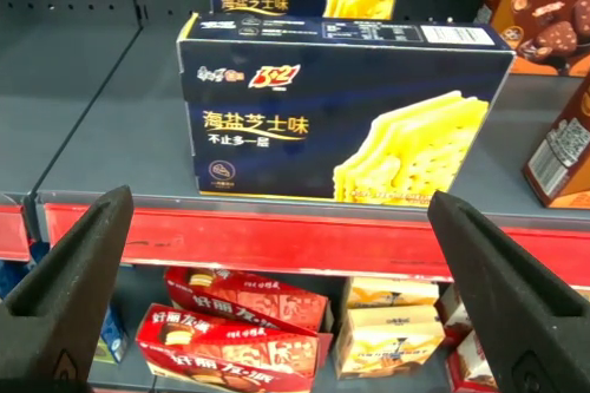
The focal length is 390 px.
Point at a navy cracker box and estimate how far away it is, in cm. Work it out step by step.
Pixel: (341, 104)
Edges: (186, 104), (484, 117)
Size in pixels = √((484 - 186)² + (117 - 104)²) = 298 px
Physical size ≈ 15.2 cm
Depth = focal length × physical size / size in pixels = 390 × 15.2 / 298 = 19.9 cm
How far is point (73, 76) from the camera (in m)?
0.355
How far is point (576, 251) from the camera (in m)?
0.235
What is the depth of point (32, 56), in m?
0.384
